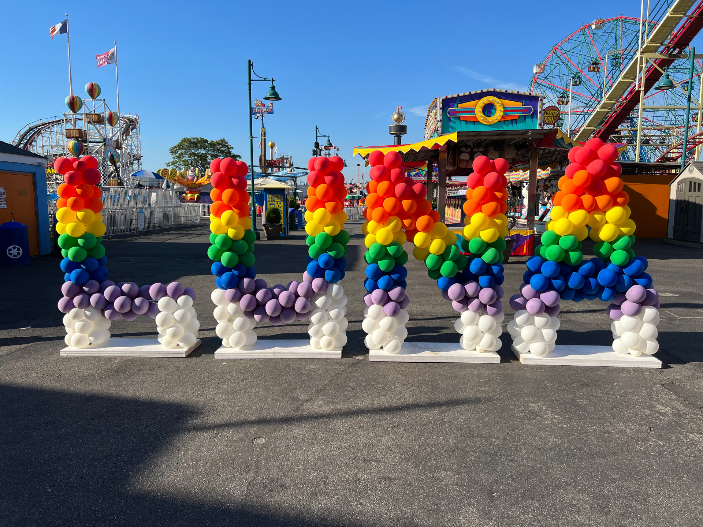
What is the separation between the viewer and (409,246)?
16391mm

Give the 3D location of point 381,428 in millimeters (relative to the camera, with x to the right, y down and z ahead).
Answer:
(230, 1267, 3494)

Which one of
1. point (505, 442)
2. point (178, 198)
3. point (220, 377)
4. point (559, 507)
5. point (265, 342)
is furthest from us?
point (178, 198)

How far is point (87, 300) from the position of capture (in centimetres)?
513

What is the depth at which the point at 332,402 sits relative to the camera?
155 inches

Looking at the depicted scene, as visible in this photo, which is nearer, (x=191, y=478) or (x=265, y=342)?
(x=191, y=478)

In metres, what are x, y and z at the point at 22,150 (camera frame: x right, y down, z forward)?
(-9.52, -3.26, 13.13)

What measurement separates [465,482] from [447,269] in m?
2.38

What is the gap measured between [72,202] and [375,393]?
3.90 meters

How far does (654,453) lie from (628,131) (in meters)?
44.4

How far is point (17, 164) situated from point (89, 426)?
41.2ft

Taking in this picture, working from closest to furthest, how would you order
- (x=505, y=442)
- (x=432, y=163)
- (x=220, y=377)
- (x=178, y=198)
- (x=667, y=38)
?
(x=505, y=442) → (x=220, y=377) → (x=432, y=163) → (x=667, y=38) → (x=178, y=198)

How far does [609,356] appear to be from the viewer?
4.88m

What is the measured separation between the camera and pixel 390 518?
2.51m

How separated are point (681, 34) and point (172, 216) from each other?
1088 inches

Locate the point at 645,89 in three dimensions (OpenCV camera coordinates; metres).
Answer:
(15.90, -9.39, 24.53)

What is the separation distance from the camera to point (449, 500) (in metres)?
2.66

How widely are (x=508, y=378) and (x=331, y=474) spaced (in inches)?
91.1

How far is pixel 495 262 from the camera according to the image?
191 inches

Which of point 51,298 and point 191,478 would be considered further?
point 51,298

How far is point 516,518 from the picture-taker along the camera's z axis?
2508 millimetres

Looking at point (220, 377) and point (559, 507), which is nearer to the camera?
point (559, 507)

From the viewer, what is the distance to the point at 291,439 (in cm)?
333
